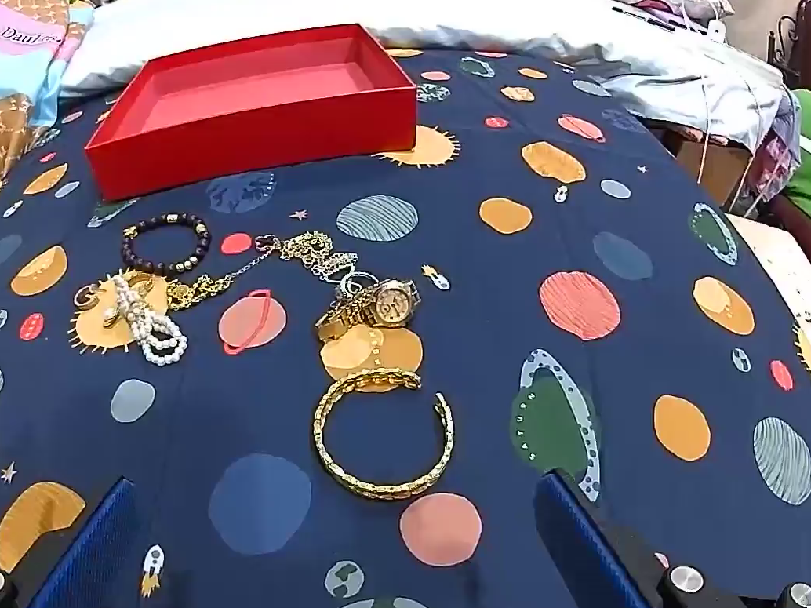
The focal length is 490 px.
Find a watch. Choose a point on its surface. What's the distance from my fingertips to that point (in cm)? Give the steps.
Where the fingertips would meet: at (343, 478), depth ≈ 12.9 cm
Watch: at (386, 307), depth ≈ 23.1 cm
Ahead = object depth - fingertip depth = 23.1 - 12.9 = 10.2 cm
Right of the fingertips ≈ 2.1 cm
Down from the fingertips ≈ -5.4 cm
Straight-line distance = sqrt(ahead^2 + right^2 + down^2) = sqrt(10.2^2 + 2.1^2 + (-5.4)^2) = 11.7 cm
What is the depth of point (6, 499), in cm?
18.5
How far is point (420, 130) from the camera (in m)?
0.362
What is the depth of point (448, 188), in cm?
30.6
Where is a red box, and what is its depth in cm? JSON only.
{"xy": [238, 129], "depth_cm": 31.0}
